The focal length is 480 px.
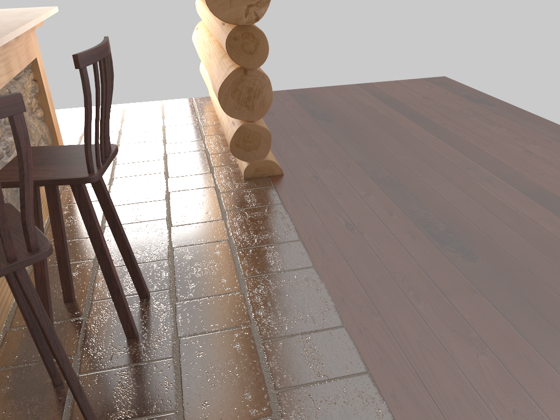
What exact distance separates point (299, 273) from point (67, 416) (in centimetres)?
134

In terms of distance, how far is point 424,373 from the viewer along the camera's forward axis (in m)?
2.08

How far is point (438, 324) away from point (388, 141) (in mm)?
2530

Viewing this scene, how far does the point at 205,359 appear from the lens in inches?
86.1

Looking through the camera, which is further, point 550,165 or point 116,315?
point 550,165

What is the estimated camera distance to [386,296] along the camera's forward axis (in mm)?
2546

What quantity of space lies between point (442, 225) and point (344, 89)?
11.6 ft

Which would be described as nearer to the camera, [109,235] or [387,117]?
[109,235]

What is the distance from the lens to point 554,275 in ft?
8.74

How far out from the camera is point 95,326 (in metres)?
2.40

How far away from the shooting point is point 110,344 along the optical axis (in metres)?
2.29

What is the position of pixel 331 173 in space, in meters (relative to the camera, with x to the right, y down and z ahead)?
(0.42, -0.30, 3.95)

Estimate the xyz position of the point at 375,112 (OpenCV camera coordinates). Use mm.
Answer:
(1060, -1072, 5354)

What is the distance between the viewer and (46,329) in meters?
1.58

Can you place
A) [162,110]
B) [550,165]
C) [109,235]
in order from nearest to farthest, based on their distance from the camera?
[109,235], [550,165], [162,110]

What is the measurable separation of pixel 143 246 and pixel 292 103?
129 inches

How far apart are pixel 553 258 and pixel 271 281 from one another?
5.38 feet

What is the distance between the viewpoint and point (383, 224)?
3202mm

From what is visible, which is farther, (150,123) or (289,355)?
(150,123)

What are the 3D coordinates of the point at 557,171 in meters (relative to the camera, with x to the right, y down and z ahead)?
(2.21, -0.31, 3.87)

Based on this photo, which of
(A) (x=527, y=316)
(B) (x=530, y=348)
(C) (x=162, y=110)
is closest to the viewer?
(B) (x=530, y=348)

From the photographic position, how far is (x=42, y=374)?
2131mm

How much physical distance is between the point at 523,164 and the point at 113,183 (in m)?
3.35
